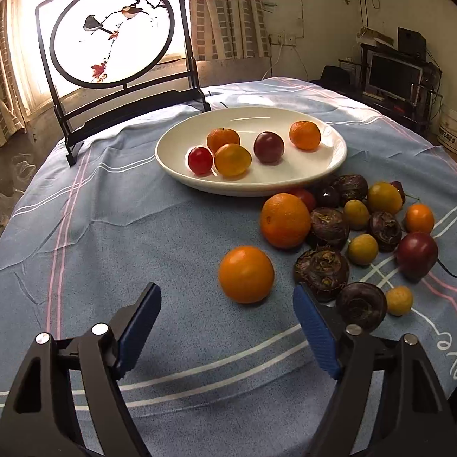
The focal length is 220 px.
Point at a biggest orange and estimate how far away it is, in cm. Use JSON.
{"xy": [284, 216], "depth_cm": 15.7}
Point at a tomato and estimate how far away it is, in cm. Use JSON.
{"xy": [200, 159], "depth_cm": 23.5}
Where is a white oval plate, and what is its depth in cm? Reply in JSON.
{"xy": [298, 168], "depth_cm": 24.7}
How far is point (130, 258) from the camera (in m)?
0.183
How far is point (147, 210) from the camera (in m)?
0.229
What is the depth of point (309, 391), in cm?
9.8
